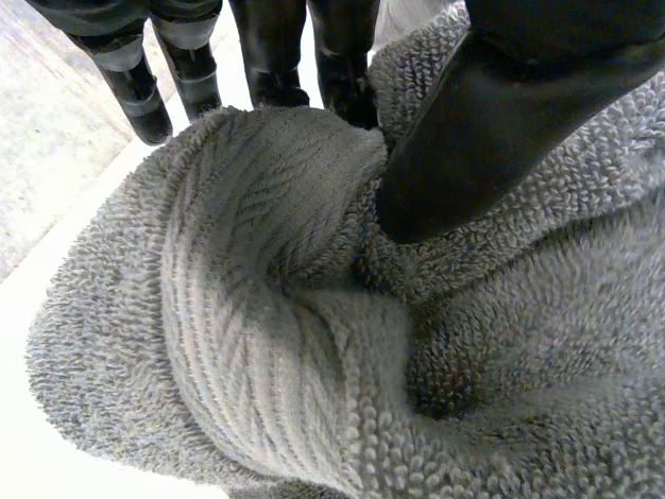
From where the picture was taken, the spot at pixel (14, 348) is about 384 mm away.
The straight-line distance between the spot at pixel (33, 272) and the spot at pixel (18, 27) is 286 mm.
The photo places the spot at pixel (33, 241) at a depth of 529 mm.
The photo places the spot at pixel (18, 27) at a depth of 482 mm.
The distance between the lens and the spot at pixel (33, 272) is 481 mm.
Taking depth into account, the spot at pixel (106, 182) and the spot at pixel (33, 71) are 149 mm apart.
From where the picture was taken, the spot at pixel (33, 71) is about 499 mm away.
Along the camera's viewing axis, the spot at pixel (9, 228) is 510 mm out.
